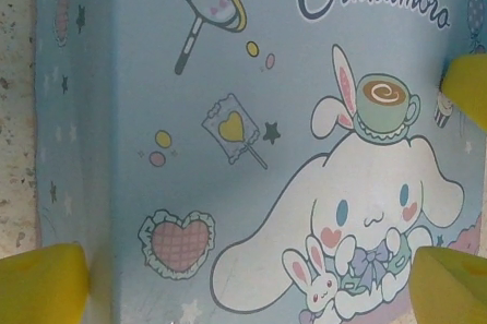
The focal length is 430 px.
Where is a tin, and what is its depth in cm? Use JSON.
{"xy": [253, 123], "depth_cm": 10.3}
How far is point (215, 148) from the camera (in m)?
0.096
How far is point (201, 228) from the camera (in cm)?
9.5
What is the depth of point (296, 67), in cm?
11.0
